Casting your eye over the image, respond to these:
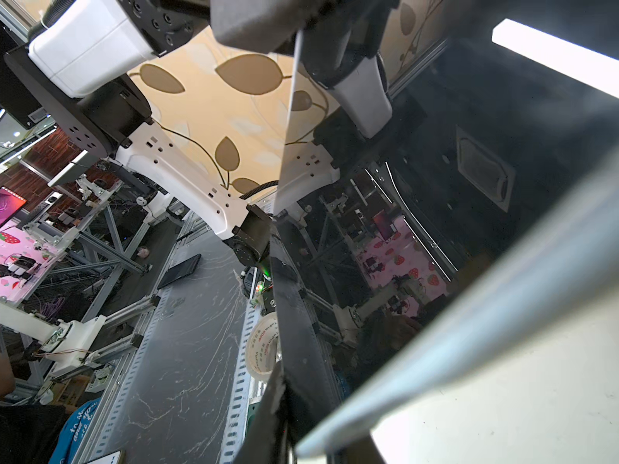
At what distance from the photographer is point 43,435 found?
747mm

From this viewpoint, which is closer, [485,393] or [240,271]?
[485,393]

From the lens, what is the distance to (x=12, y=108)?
0.608 meters

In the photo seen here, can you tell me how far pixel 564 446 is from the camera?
0.729ft

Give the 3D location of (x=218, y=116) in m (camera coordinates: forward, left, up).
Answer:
(0.656, 0.234, 0.276)

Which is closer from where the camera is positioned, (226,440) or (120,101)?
(120,101)

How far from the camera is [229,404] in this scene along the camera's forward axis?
42.4cm

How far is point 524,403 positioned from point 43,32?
582mm

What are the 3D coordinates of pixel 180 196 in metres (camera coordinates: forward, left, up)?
(0.410, 0.204, 0.054)

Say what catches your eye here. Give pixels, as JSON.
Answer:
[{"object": "screen", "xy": [449, 181]}]

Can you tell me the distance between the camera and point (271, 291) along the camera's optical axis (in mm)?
514

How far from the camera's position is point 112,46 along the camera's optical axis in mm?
241

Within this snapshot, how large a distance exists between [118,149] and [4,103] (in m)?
0.540

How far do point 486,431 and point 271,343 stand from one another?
11.75 inches

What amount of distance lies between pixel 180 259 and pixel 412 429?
0.805 m

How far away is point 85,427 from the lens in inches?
27.34

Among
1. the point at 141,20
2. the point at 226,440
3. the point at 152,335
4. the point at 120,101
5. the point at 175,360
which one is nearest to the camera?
the point at 141,20

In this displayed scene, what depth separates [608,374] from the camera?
231mm
